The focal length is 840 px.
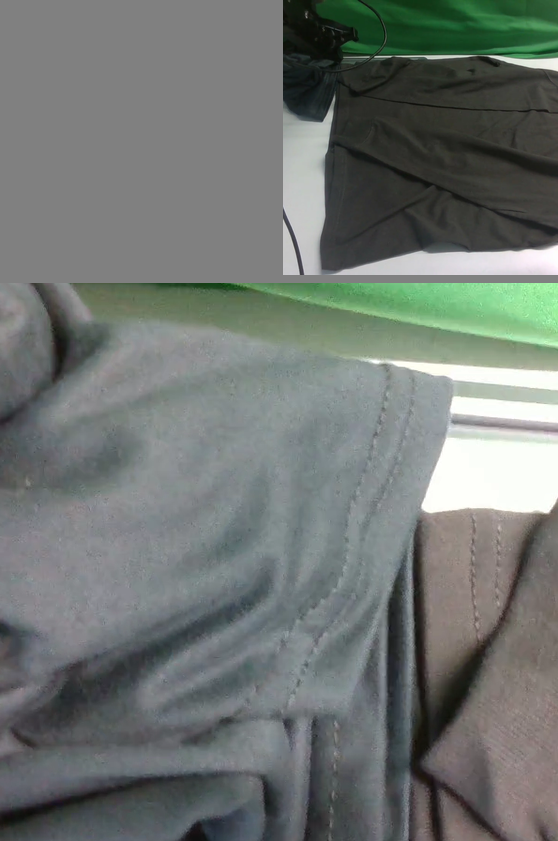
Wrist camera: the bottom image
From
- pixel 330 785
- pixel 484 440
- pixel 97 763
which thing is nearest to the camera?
pixel 97 763

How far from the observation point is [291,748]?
5.87 inches

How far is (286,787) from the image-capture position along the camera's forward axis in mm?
149

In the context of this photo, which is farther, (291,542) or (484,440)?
(484,440)

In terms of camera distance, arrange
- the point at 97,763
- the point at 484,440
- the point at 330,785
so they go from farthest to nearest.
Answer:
the point at 484,440 → the point at 330,785 → the point at 97,763

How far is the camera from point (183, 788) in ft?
0.45

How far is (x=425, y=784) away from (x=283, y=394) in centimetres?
9.5

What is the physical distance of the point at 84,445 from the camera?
0.14 m

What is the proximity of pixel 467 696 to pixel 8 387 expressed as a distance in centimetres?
11.3

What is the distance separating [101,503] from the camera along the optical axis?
0.13 m

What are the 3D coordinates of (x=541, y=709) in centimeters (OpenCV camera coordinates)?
(6.0, 3.4, 19.0)

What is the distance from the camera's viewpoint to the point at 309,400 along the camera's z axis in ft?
0.51

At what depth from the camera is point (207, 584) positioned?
0.14m

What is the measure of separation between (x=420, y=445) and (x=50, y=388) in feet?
0.23

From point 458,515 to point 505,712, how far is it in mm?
47

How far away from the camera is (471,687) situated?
7.44 inches

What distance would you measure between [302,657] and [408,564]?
46mm

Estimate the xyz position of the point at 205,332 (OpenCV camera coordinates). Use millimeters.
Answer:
(-13, -41, 154)

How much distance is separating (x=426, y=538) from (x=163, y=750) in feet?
0.27

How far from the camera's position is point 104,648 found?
139mm

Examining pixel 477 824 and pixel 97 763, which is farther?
pixel 477 824

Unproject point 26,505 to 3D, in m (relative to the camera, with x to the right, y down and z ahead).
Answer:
(-0.037, -0.008, 0.131)
